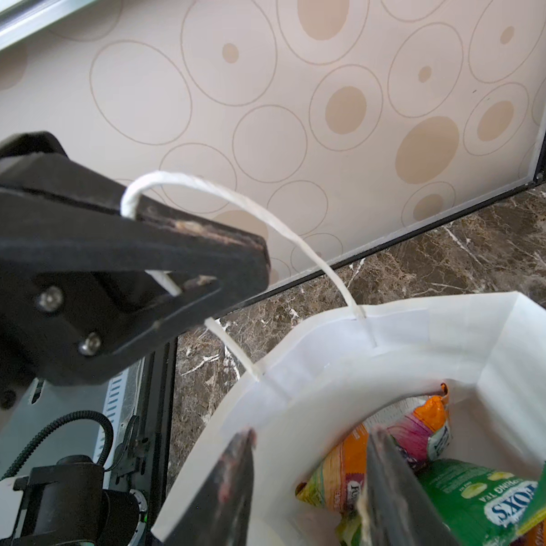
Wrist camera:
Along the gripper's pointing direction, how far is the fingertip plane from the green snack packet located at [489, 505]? 4.8 centimeters
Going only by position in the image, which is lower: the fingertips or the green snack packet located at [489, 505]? the green snack packet located at [489, 505]
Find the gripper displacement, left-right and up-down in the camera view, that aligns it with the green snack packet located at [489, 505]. 11.7 centimeters right and 12.5 centimeters down
